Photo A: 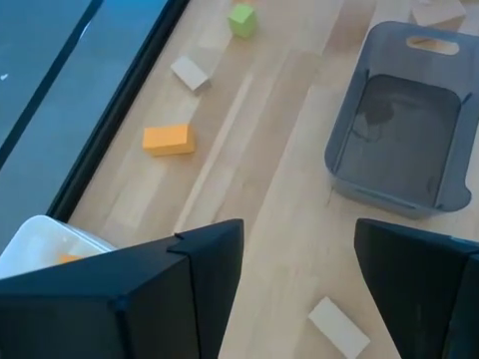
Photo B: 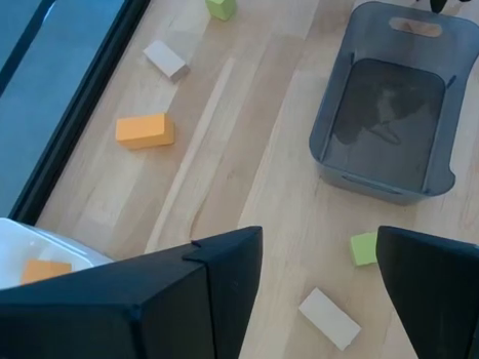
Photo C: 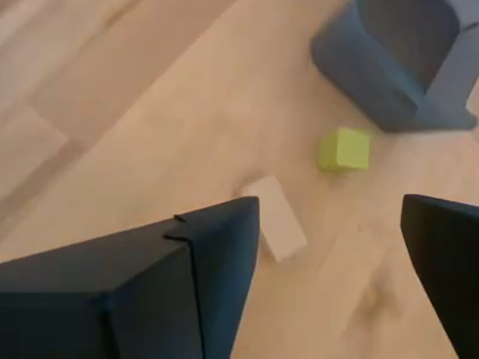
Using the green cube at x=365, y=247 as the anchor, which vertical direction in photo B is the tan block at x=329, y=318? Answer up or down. down
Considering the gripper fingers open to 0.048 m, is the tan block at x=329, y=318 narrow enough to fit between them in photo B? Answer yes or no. Yes.
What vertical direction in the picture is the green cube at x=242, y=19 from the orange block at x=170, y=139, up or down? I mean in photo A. up
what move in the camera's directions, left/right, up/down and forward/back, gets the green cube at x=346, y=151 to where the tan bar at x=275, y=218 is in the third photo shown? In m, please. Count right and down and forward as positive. -0.055, 0.051, -0.012
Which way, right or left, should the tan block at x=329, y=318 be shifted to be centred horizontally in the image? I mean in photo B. left
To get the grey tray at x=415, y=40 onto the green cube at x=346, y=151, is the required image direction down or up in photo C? down
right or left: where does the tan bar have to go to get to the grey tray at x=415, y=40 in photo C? right
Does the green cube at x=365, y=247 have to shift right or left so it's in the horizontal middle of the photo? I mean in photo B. left
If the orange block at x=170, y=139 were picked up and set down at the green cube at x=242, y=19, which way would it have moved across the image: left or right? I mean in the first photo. right
